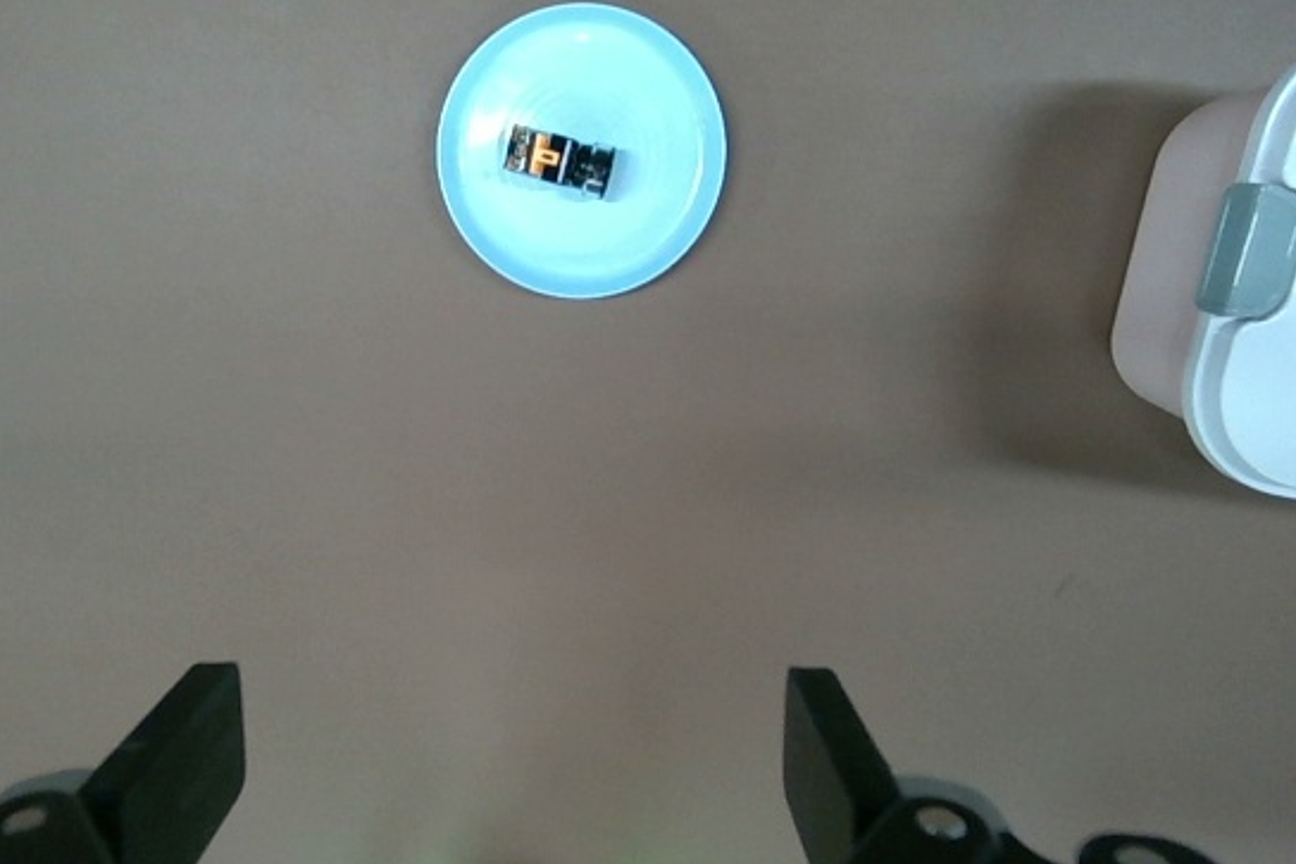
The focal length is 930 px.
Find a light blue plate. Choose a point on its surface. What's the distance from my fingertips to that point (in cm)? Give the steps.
Where the fingertips would meet: pixel (514, 718), depth ≈ 16.4 cm
Light blue plate: pixel (589, 72), depth ≈ 59.3 cm
Ahead = object depth - fingertip depth = 59.3 - 16.4 = 42.9 cm
Right of the fingertips ≈ 2.2 cm
Down from the fingertips ≈ -25.3 cm
Total distance = √(ahead² + right² + down²) = √(42.9² + 2.2² + (-25.3)²) = 49.9 cm
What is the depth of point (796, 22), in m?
0.585
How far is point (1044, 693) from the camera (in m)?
0.658
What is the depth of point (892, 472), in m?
0.636
